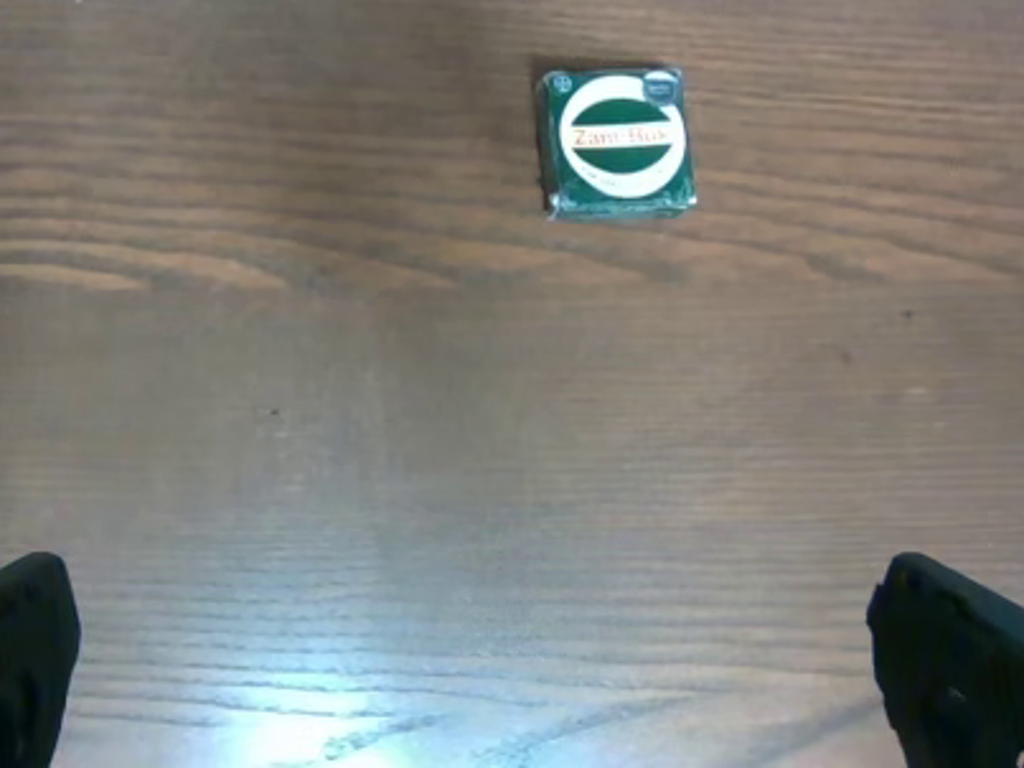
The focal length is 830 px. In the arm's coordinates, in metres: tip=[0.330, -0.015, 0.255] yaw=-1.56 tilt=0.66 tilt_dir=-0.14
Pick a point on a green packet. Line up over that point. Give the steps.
Green packet: pixel (616, 143)
Spot straight below the gripper: (394, 508)
Offset right in the picture ≈ 0.092 m
Offset up in the picture ≈ 0.157 m
Picture right, in the arm's axes = (cos(yaw), sin(yaw)) = (cos(-1.56), sin(-1.56)) = (0.011, -1.000)
Picture up, in the arm's axes = (-sin(yaw), cos(yaw)) = (1.000, 0.011)
Move = offset right * picture right + offset up * picture up = 0.092 * (0.011, -1.000) + 0.157 * (1.000, 0.011) = (0.158, -0.090) m
New position = tip + move = (0.330, -0.015) + (0.158, -0.090) = (0.488, -0.105) m
Distance to move = sqrt(0.158^2 + (-0.090)^2) = 0.182 m
Lined up to begin with (within 0.02 m)? 0.182 >= 0.02, so no
